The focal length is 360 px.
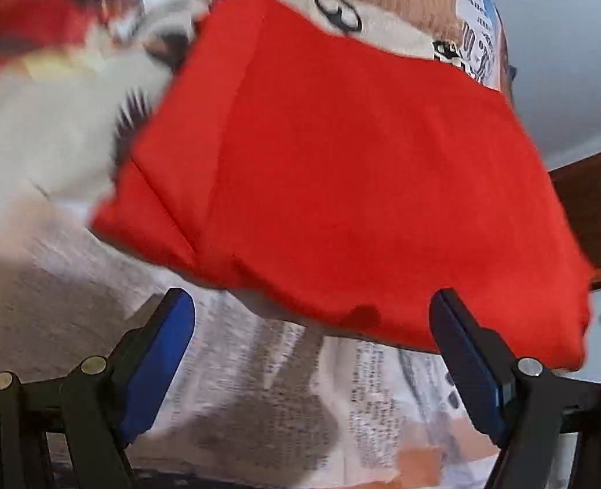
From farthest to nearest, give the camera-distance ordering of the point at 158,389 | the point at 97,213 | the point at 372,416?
the point at 372,416
the point at 97,213
the point at 158,389

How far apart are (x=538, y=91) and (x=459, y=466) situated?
1.922 metres

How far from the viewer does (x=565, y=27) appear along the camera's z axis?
101.5 cm

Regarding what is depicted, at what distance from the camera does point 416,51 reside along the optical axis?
31.4cm

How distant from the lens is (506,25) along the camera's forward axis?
1.131 m

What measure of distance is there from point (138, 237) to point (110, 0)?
181 mm

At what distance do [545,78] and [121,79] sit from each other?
6.210ft

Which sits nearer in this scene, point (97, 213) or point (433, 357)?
point (97, 213)

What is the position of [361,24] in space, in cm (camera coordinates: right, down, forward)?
(6.3, -22.6, 31.3)

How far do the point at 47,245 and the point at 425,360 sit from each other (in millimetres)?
181

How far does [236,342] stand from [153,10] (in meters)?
0.221

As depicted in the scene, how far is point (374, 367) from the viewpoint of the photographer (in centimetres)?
16.0

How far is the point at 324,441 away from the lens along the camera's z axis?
13.4cm

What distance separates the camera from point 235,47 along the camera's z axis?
6.56 inches

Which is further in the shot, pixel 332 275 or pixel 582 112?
pixel 582 112

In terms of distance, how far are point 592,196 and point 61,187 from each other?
7.605ft

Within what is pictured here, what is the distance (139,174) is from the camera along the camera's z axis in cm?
13.2

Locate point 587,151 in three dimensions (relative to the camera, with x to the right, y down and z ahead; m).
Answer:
(1.789, -0.515, 1.625)

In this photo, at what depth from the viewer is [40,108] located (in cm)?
12.9

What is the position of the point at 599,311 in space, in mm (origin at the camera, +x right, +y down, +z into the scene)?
(1090, 294, 953)

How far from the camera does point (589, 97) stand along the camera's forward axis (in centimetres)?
131.6

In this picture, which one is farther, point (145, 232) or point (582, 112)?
point (582, 112)

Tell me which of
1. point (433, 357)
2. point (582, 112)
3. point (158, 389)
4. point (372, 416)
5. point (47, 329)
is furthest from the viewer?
point (582, 112)
